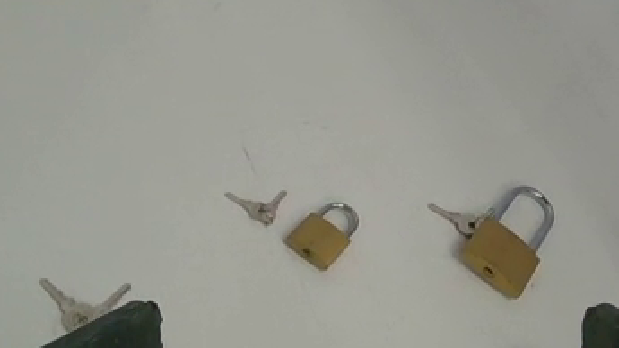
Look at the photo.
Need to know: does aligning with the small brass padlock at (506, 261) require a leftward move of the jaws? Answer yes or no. no
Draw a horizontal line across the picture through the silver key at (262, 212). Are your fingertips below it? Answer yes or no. yes
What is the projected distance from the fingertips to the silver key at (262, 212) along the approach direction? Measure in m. around 0.259 metres
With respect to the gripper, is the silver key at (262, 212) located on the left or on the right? left
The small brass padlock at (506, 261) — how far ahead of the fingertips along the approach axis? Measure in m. around 0.248 metres
